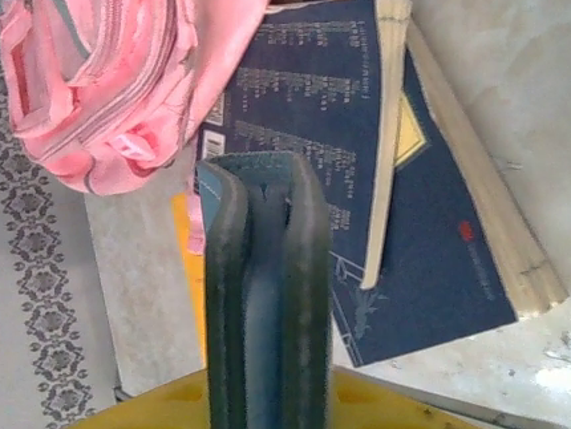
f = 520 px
**Which has the lower depth value, the spot at (395, 353) or the spot at (533, 144)?**
The spot at (533, 144).

**Give the depth of the spot at (400, 207) relative to the camera. [cm]**
About 23.4 centimetres.

**How far would I have to move to get from the spot at (364, 45) to the spot at (400, 207) in a straight line, in cm?**
About 7.2 centimetres.

**Which is nearer to the camera, would you say: the spot at (310, 221) or the spot at (72, 296)?**
The spot at (310, 221).

**How much distance separates the camera from the spot at (364, 45), in cm?**
About 22.1 centimetres.

**How far is it from the spot at (310, 221) over to the spot at (8, 295), in cm?**
About 79.4 centimetres.

**Find the distance between the spot at (8, 295) and the camera. [cm]**
About 73.8 centimetres.

**Distance of the spot at (72, 296) relative to the spot at (533, 144), in cm?**
About 73.6 centimetres.

